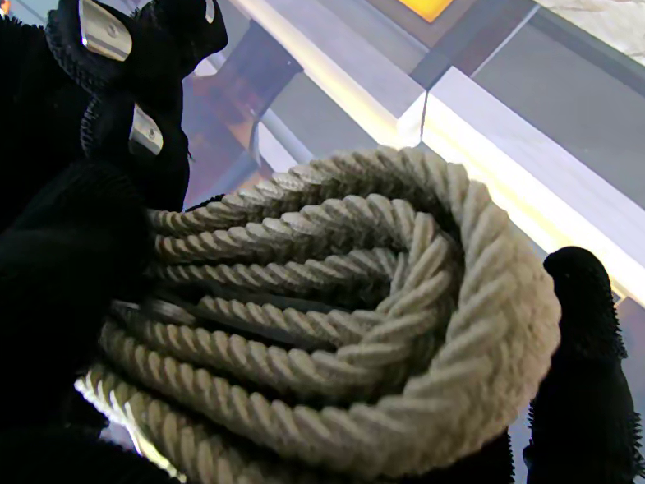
**Please estimate how far the spot at x=585, y=160 lies from the spot at x=572, y=98.
a: 3.9 centimeters
b: 5.6 centimeters**
b

**checking depth order, the spot at x=465, y=40 or the spot at x=325, y=49 nearer the camera?
a: the spot at x=465, y=40
b: the spot at x=325, y=49**
a

**How distant is the spot at x=33, y=16 from the spot at x=421, y=138?
a: 45.5 centimeters
b: 14.7 centimeters
c: 80.2 centimeters
d: 25.9 centimeters**
c

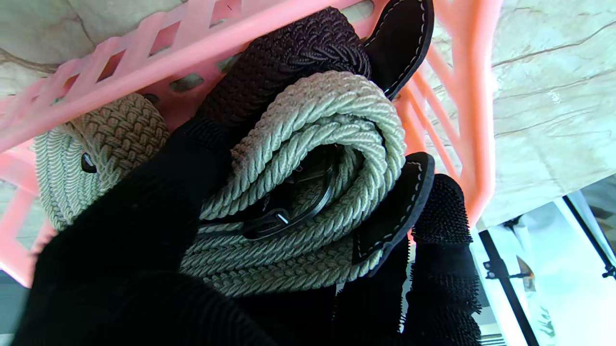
**Please estimate how far the spot at x=406, y=95 lies from the rolled pale green braided belt at x=308, y=120.
a: 8.8 centimeters
b: 12.6 centimeters**
a

**checking depth order, the tan braided belt at x=125, y=125 or the rolled pale green braided belt at x=308, y=120 nearer the camera?
a: the rolled pale green braided belt
b: the tan braided belt**
a

**How distant is the tan braided belt at x=125, y=125 from the dark brown woven belt at x=298, y=48?
a: 7.6 centimeters
b: 12.0 centimeters**
a

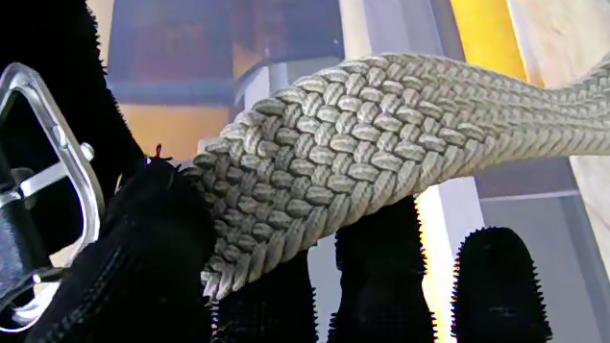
**Please estimate how far the beige braided belt at x=397, y=132 lies from the spot at x=482, y=191.
a: 63.5 centimeters
b: 104.8 centimeters
c: 38.5 centimeters**
c

**checking depth order, the spot at x=584, y=332 or the spot at x=276, y=208 nearer the camera?
a: the spot at x=584, y=332
b: the spot at x=276, y=208**
b

**How distant is the spot at x=160, y=0 from the spot at x=271, y=82?
a: 11.8 centimeters
b: 18.1 centimeters**
b

